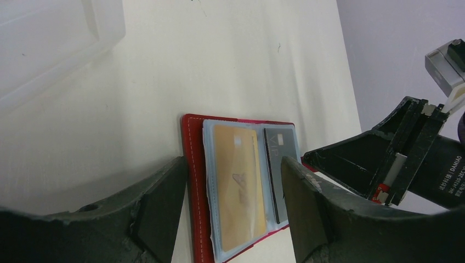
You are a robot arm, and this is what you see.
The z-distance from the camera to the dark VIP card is 23.2cm.
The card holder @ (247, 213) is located 5.2cm from the end effector's fingertips.
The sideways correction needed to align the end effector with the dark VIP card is 4.5cm to the right.
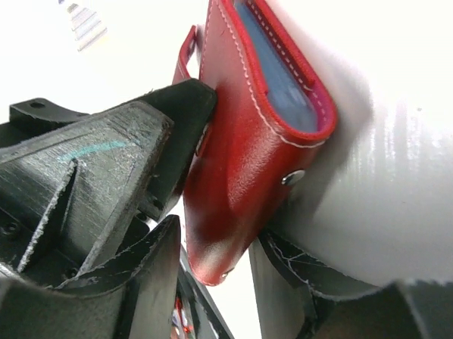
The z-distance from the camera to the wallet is 8.2cm.
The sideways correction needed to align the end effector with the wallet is 1.5cm to the right.
